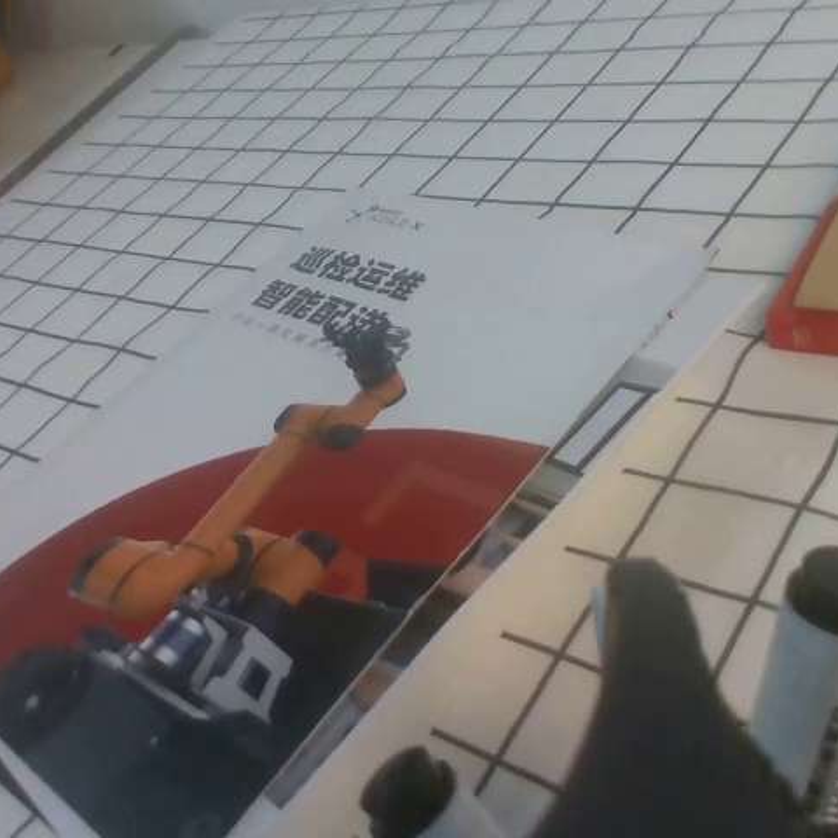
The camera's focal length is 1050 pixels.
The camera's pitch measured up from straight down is 53 degrees.
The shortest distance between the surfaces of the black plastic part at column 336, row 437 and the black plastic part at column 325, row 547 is 41 mm.
